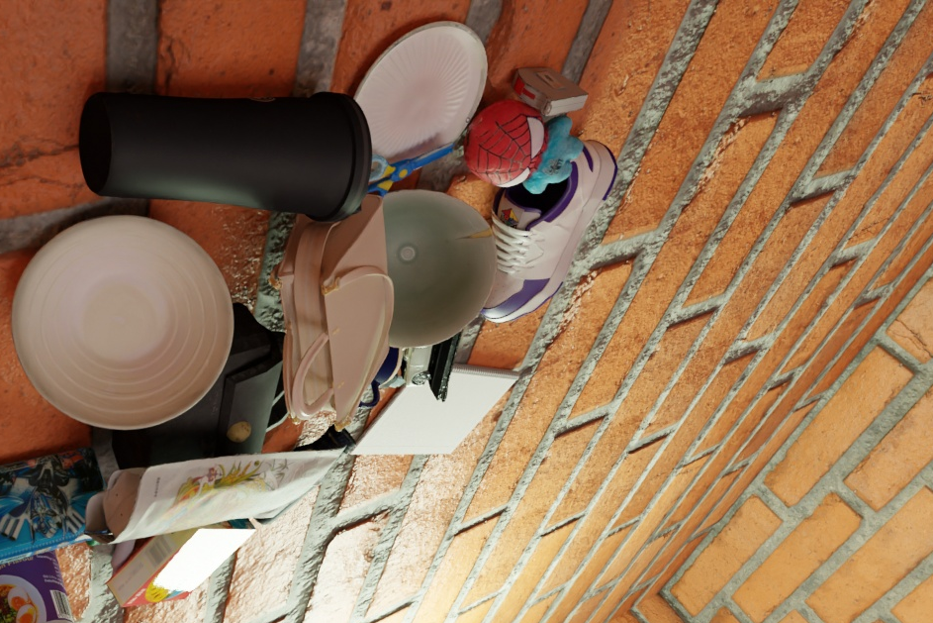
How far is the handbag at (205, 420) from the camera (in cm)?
92.2
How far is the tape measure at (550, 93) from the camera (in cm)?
89.6
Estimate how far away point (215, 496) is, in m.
0.891
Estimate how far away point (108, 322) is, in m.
0.736
